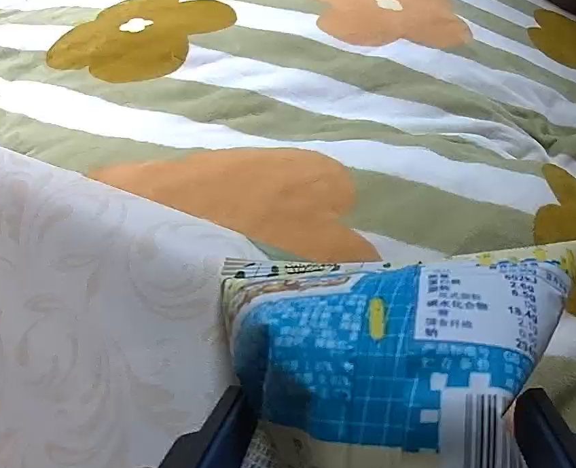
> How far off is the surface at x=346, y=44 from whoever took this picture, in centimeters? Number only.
56.0
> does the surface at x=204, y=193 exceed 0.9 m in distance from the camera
no
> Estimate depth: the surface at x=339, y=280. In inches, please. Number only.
3.8
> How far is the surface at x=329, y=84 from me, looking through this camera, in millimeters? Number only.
517
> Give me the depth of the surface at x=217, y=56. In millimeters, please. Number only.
543
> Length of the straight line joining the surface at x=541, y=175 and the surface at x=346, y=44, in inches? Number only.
13.1
